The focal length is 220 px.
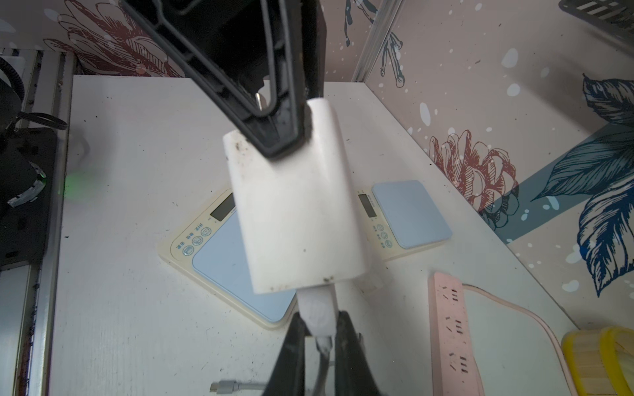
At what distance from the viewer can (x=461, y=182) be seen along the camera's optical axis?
587mm

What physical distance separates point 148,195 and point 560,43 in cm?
74.3

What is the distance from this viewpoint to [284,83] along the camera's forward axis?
74mm

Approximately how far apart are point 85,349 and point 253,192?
28.3 cm

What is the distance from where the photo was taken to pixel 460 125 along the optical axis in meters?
0.57

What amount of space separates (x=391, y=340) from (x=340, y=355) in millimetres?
285

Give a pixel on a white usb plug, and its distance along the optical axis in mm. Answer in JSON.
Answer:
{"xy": [317, 307], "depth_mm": 85}

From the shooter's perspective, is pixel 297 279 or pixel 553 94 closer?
pixel 297 279

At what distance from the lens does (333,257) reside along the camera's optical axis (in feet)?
0.24

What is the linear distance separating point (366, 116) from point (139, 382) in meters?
0.63

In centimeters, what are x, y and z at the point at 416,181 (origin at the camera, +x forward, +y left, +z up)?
(46.2, -20.3, 2.7)

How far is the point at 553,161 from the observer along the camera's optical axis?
1.458ft

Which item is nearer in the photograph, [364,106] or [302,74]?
[302,74]

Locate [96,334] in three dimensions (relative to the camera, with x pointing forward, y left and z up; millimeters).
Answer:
(225, 225, -131)

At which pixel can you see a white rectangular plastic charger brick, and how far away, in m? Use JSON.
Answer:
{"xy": [295, 213], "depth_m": 0.076}

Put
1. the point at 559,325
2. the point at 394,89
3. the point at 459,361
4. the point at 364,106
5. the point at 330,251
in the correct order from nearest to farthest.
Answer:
the point at 330,251 → the point at 459,361 → the point at 559,325 → the point at 364,106 → the point at 394,89

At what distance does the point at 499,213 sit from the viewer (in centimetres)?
52.9

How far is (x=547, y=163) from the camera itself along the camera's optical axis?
0.45 metres

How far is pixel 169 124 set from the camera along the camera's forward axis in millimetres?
403
